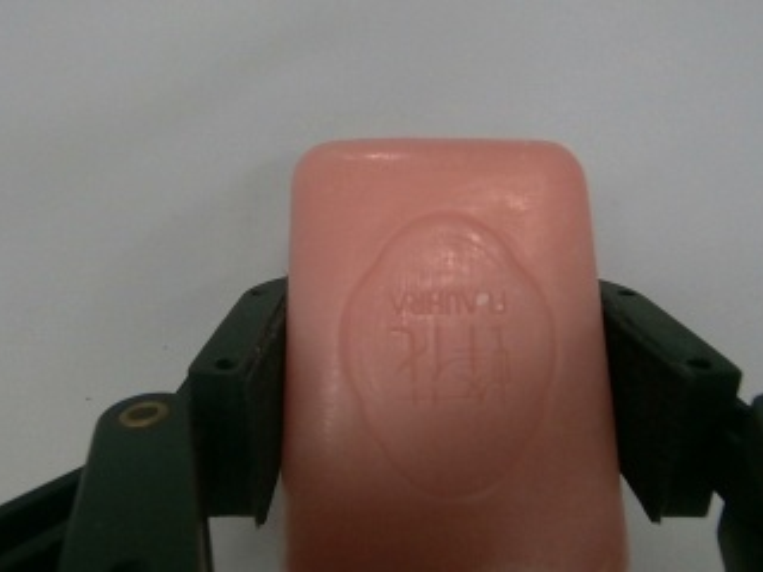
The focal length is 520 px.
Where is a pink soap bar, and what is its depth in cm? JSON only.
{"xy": [449, 454], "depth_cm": 7.4}
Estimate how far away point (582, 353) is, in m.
0.08
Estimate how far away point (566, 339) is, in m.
0.08
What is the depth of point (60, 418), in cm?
10.6
